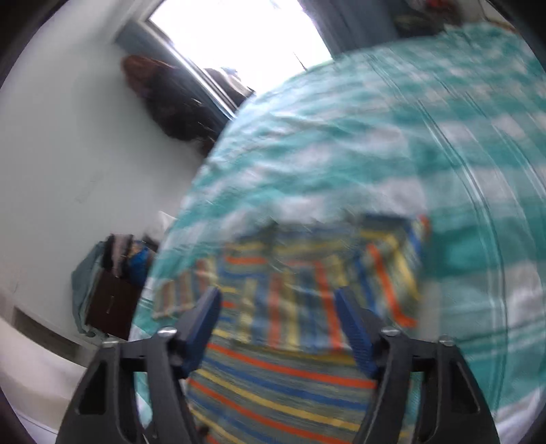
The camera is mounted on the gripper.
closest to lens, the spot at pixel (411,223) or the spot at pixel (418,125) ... The spot at pixel (411,223)
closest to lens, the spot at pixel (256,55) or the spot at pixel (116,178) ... The spot at pixel (116,178)
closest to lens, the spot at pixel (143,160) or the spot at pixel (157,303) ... The spot at pixel (157,303)
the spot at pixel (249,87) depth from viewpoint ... 2.46 m
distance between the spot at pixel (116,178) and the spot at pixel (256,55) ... 2.27 m
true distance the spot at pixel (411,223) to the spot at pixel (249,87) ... 3.10 m
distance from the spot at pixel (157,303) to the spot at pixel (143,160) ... 1.80 m
